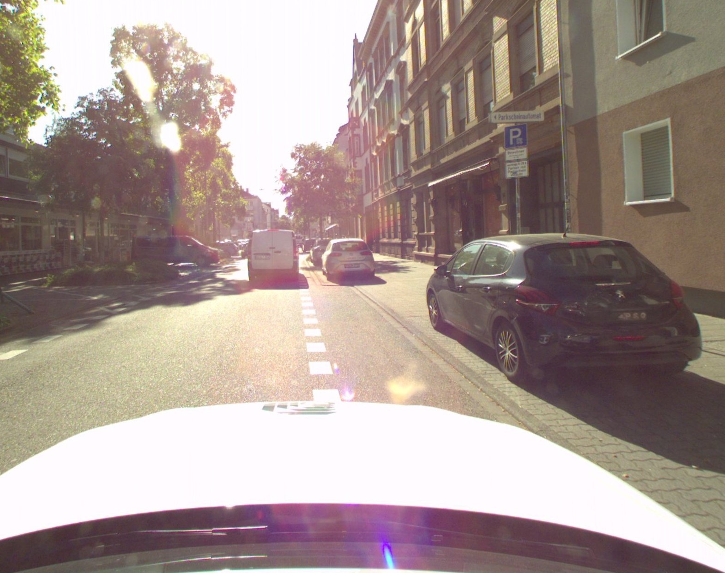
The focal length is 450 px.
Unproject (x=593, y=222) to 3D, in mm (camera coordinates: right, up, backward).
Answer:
(4833, 1418, -10410)

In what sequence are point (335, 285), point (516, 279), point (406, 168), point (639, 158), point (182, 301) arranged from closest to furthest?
1. point (516, 279)
2. point (639, 158)
3. point (182, 301)
4. point (335, 285)
5. point (406, 168)

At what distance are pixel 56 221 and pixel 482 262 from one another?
27925 millimetres

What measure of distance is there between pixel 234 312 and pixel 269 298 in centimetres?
203

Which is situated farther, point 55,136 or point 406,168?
point 406,168

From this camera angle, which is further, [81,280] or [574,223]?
[81,280]

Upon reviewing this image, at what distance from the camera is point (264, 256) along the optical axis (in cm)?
1542

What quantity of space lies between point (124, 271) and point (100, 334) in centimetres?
1055

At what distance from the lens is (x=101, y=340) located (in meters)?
6.59

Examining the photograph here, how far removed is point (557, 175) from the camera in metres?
13.2

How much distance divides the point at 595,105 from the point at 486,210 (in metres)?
7.37

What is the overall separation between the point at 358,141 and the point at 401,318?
35.3m

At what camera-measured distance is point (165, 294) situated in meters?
12.4

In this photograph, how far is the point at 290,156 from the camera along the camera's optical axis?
30012 millimetres

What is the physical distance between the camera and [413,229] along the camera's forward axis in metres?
25.3

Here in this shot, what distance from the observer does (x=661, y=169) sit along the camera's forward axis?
899 centimetres

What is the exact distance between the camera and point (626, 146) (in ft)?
30.4

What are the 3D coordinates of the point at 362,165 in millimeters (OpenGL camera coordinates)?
(-166, 11022, -40875)

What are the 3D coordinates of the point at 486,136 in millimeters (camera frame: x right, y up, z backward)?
(4068, 5033, -15461)

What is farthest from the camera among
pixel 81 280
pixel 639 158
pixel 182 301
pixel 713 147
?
pixel 81 280

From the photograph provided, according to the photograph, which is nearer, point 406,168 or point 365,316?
point 365,316

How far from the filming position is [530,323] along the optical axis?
4651mm

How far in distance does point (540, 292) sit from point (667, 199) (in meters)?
5.27
